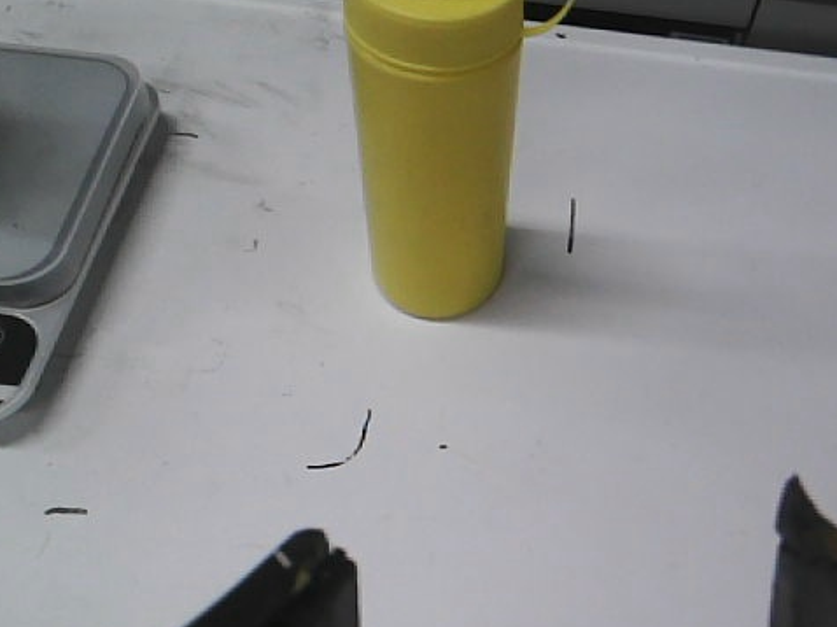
From the fingertips, the distance to the bottle @ (433, 14) comes to 8.3 in.
Centering the tool tip on the scale @ (70, 116) calls for a sideways translation of 8.8 in to the left.
Along where the gripper points, the separation between its tips and the scale @ (70, 116) is 12.5 in.
